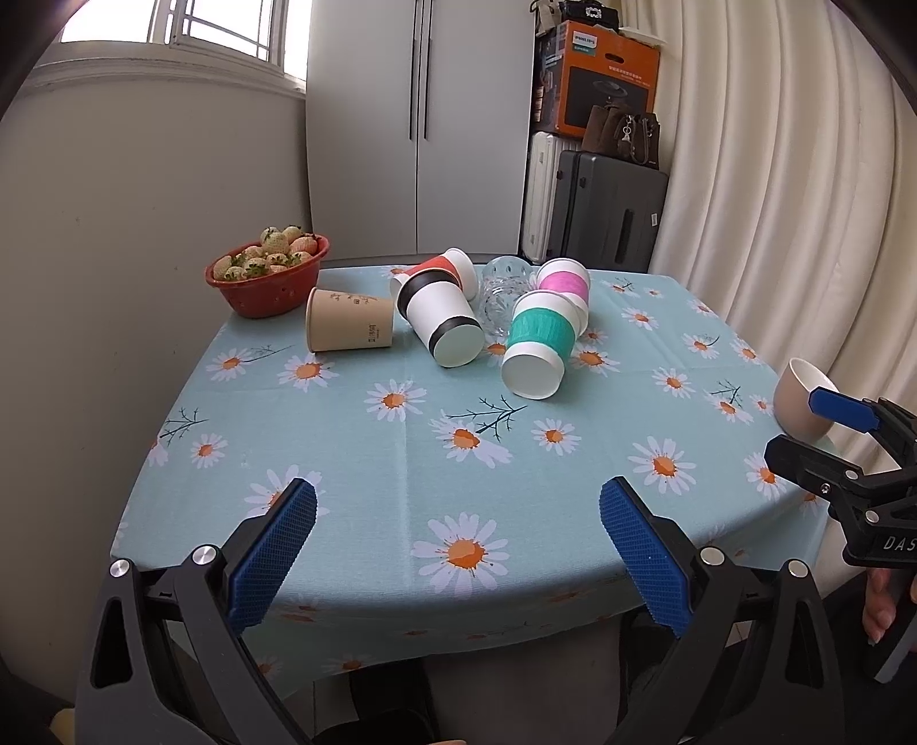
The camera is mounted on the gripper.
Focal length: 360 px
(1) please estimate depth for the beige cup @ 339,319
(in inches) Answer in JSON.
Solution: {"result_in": 13.0}
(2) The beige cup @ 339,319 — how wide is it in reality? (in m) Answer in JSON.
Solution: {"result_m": 0.056}
